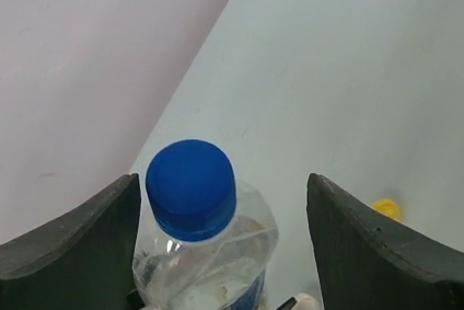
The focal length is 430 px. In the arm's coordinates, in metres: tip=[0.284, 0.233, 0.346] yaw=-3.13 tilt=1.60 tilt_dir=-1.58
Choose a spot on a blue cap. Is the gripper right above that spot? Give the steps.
Blue cap: pixel (190, 180)
Going straight down, the gripper lands at: (222, 184)
Error right in the picture ~ -0.005 m
Error up in the picture ~ -0.002 m
Picture right, in the arm's axes = (cos(yaw), sin(yaw)) = (cos(-3.13), sin(-3.13)) = (-1.000, -0.012)
Picture up, in the arm's axes = (-sin(yaw), cos(yaw)) = (0.012, -1.000)
Move = error right * picture right + error up * picture up = -0.005 * (-1.000, -0.012) + (-0.002) * (0.012, -1.000) = (0.005, 0.002) m
Target = tip + move = (0.284, 0.233) + (0.005, 0.002) = (0.289, 0.235) m
Length of the move = sqrt(0.005**2 + 0.002**2) = 0.005 m
Lined up (within 0.02 m)? 0.005 < 0.02, so yes
